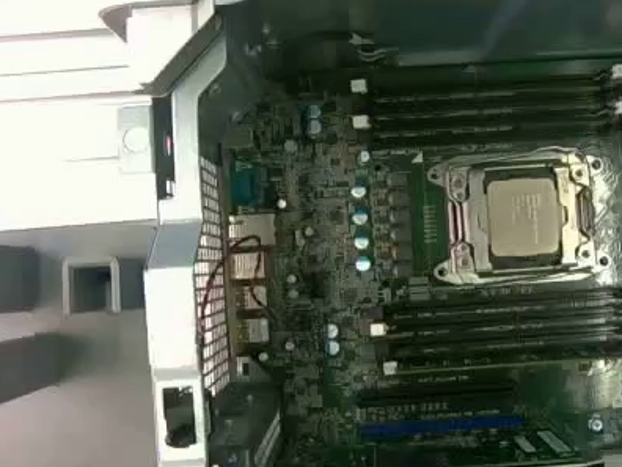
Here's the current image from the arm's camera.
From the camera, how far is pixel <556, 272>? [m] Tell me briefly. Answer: Looking through the camera, pixel <556, 272> is about 0.342 m away.
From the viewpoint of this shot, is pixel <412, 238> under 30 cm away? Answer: No.
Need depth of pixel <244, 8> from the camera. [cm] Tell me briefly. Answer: Relative to the camera, pixel <244, 8> sits at a depth of 22.4 cm.
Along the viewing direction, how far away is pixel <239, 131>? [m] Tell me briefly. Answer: The distance between the lens and pixel <239, 131> is 0.337 m.
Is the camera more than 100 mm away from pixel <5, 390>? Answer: Yes.
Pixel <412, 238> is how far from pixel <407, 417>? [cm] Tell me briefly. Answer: The distance of pixel <407, 417> from pixel <412, 238> is about 10.2 cm.
